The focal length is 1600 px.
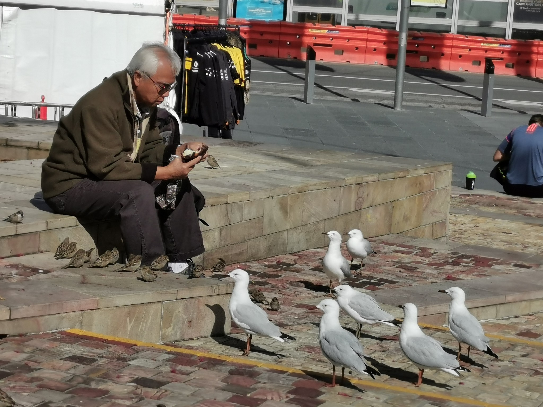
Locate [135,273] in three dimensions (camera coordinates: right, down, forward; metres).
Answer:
(-0.86, 0.45, 10.09)

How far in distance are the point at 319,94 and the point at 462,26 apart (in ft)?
56.4

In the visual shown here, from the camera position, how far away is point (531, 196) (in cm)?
2562

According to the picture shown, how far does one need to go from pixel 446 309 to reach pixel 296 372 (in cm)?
426

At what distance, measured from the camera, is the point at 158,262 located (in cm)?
1025

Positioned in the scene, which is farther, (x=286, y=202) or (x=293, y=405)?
(x=286, y=202)

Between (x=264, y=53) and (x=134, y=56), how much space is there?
142 feet

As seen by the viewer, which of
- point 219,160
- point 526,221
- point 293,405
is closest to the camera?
point 293,405

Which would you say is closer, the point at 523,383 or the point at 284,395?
the point at 284,395

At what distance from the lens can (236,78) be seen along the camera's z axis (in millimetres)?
23921

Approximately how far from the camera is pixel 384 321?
10.1m

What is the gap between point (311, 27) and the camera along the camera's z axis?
173 feet

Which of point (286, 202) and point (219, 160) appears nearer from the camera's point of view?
point (286, 202)

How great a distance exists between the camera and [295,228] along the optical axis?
15641mm

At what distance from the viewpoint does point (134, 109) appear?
34.7 ft

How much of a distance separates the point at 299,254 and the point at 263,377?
7.95m

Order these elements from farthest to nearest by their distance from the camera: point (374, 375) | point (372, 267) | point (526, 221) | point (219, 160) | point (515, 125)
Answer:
point (515, 125), point (526, 221), point (219, 160), point (372, 267), point (374, 375)

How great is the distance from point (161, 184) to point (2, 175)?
3616 millimetres

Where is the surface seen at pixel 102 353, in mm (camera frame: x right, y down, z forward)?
(-842, 748, 7963)

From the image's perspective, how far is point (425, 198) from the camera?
19.1m

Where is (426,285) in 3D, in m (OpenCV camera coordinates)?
(1.32, 0.70, 13.62)

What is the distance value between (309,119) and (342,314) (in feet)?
70.2

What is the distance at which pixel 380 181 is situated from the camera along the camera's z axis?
17372mm
